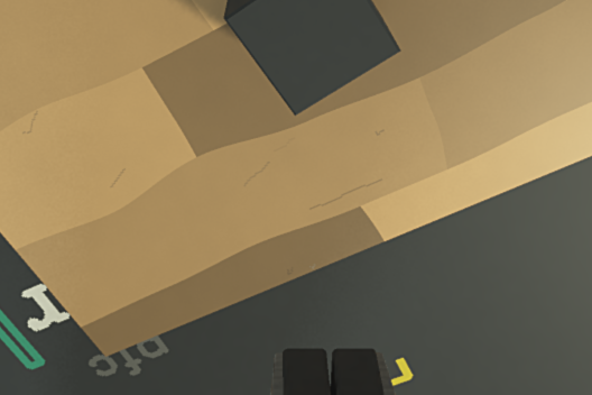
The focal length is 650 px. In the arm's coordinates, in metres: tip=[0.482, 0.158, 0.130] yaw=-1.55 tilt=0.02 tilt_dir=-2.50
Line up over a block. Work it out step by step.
Block: at (308, 21)
Going straight down, the gripper lands at: (297, 93)
Offset right in the picture ≈ 0.001 m
Offset up in the picture ≈ 0.038 m
Picture right, in the arm's axes = (cos(yaw), sin(yaw)) = (cos(-1.55), sin(-1.55)) = (0.021, -1.000)
Picture up, in the arm's axes = (-sin(yaw), cos(yaw)) = (1.000, 0.021)
Move = offset right * picture right + offset up * picture up = 0.001 * (0.021, -1.000) + 0.038 * (1.000, 0.021) = (0.038, 0.000) m
Target = tip + move = (0.482, 0.158) + (0.038, 0.000) = (0.520, 0.158) m
Length of the move = sqrt(0.038^2 + 0.000^2) = 0.038 m
Lined up already (within 0.02 m)? 0.038 >= 0.02, so no
